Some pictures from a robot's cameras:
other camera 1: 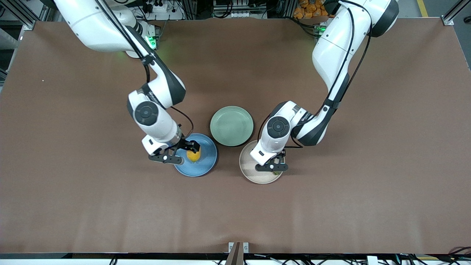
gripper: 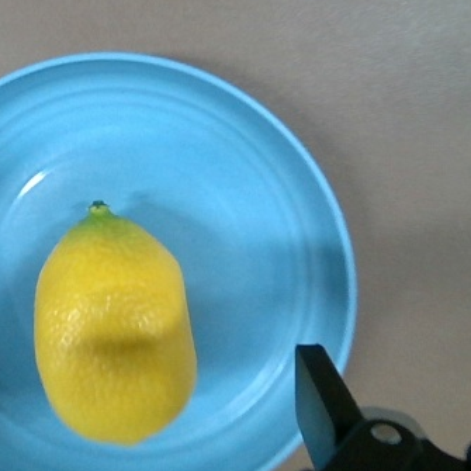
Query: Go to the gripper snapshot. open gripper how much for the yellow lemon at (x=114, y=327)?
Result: roughly 2.2 inches
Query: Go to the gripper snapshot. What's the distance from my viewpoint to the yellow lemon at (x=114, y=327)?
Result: 7.2 inches or so.
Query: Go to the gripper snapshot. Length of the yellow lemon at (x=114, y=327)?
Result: I'd guess 3.4 inches.
